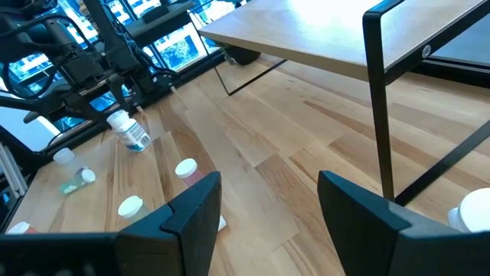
- Relative to the gripper, how far over to the left or right is the white vial located at 130,133?
- Left 242 millimetres
- How far is the white vial located at 130,133 in front of your fingers, counting only the direction they point?
- Approx. 353 millimetres
- Do I correct left or right to get aligned with the small pink bottle located at 187,172?
- Left
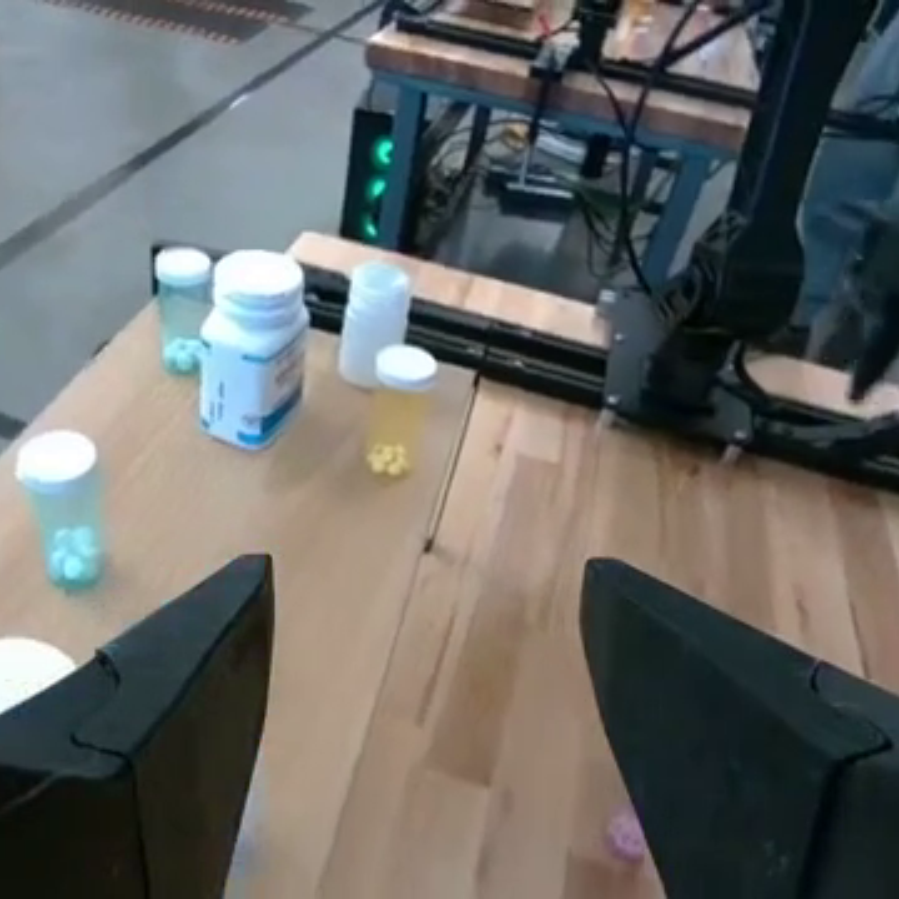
- Relative to the gripper, how far over to the left or right is the white bottle located at 378,283?
- Left 7 millimetres
- How far is the yellow vial located at 405,365 in front of your fingers, counting only the direction they point?
- Approx. 255 millimetres
- Do I correct left or right to get aligned with the white jar located at 255,325?
- Left
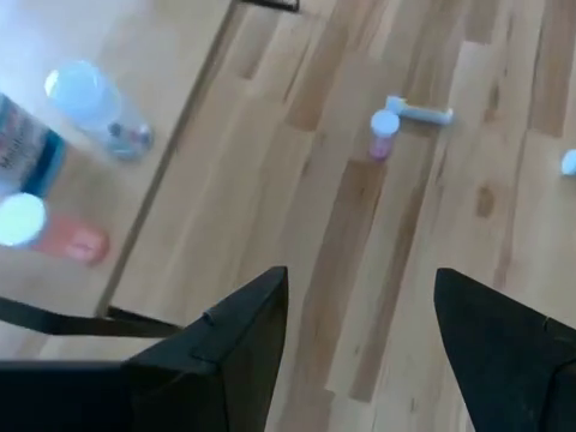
- Relative to the gripper, how far over to the left or right is the labelled bottle located at 4,148?
- Left 192 millimetres
- How far is the small pink bottle located at 25,226 in front of your fingers, counting only the direction they point?
- Approx. 75 millimetres
- Do I correct left or right to get aligned with the small pink bottle located at 25,226?
- Left
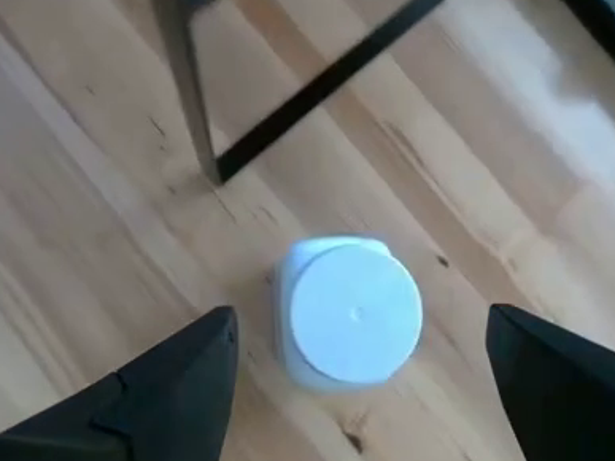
- Relative to the gripper, how far over to the left or right is the white bottle located at 348,298?
- Left 3 millimetres
- How far is the white bottle located at 348,298 in front of your fingers, counting only the direction they point?
- Approx. 31 millimetres
